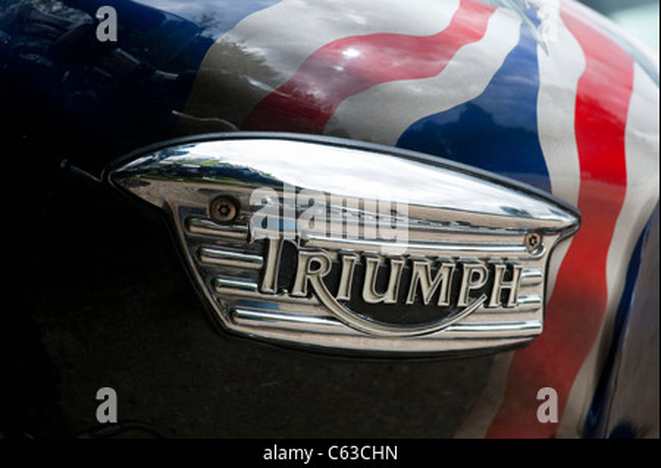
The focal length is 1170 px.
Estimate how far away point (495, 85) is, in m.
0.39
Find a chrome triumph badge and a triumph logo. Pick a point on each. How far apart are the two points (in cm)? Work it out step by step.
Chrome triumph badge: at (356, 244), depth ≈ 35.7 cm
Triumph logo: at (389, 288), depth ≈ 36.5 cm
Difference across the image ≈ 1.8 cm
Depth difference = 36.5 − 35.7 = 0.8 cm
Straight-line distance = √(difference across the image² + depth difference²) = √(1.8² + 0.8²) = 2.0 cm
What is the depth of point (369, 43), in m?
0.37
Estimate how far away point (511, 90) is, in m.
0.39
